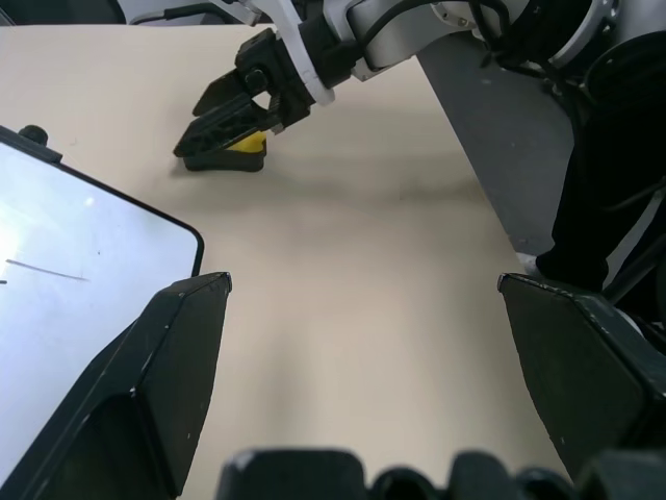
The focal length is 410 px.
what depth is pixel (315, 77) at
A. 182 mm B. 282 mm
B

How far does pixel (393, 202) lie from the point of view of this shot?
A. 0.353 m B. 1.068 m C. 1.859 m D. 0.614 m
A

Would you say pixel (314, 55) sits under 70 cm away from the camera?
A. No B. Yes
B

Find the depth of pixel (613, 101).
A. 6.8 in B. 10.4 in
B

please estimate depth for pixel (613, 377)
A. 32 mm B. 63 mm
B

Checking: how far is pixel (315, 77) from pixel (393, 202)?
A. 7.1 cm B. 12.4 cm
B

